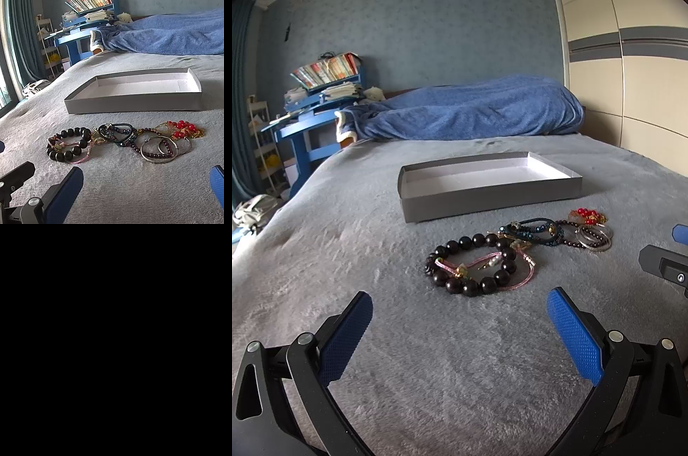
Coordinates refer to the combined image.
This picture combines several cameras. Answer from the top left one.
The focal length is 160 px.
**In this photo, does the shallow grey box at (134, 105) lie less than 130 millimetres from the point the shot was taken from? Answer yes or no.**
No.

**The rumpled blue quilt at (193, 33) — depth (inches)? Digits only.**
35

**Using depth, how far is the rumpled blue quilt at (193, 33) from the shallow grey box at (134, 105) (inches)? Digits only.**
37

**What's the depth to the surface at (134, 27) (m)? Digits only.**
1.31

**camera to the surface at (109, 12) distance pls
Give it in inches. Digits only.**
55

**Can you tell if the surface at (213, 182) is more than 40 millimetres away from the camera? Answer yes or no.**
Yes.

